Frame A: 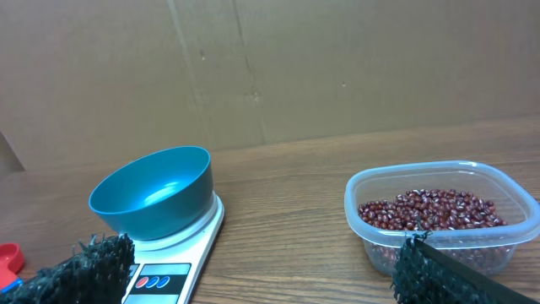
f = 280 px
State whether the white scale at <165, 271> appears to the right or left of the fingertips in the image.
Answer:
left
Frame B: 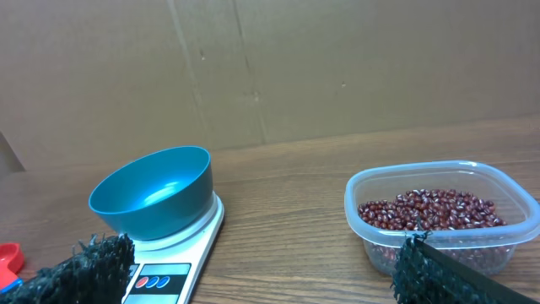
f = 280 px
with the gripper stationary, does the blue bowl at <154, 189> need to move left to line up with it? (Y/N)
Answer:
N
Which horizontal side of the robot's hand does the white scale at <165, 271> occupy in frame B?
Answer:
left
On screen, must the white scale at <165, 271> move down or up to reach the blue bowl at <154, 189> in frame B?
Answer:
up
